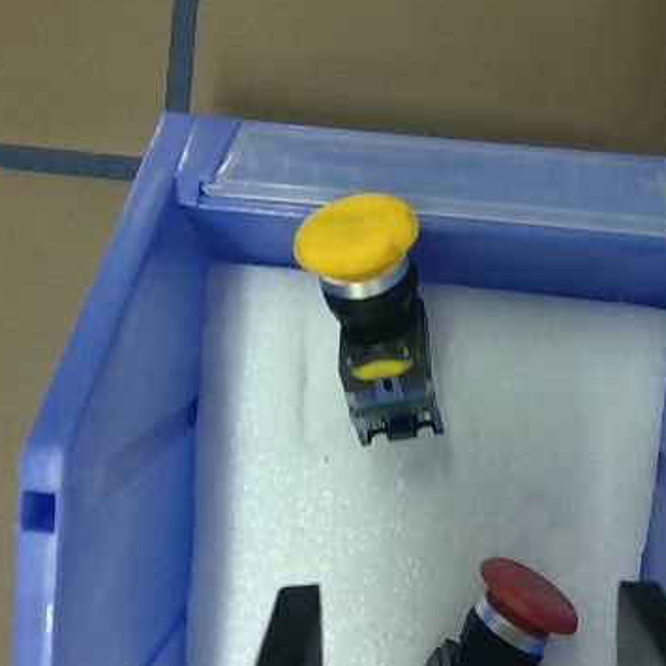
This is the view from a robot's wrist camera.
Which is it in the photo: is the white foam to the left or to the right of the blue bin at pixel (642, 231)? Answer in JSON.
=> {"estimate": "left"}
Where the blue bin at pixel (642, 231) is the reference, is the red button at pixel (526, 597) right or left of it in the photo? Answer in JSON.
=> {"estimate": "left"}
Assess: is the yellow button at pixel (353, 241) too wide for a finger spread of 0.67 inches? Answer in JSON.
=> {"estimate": true}
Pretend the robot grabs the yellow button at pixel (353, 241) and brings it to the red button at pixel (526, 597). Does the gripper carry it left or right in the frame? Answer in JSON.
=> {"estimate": "right"}
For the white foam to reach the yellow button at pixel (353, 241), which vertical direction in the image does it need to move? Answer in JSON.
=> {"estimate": "up"}
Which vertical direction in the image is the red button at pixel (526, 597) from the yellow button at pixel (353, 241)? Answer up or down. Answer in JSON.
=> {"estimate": "down"}
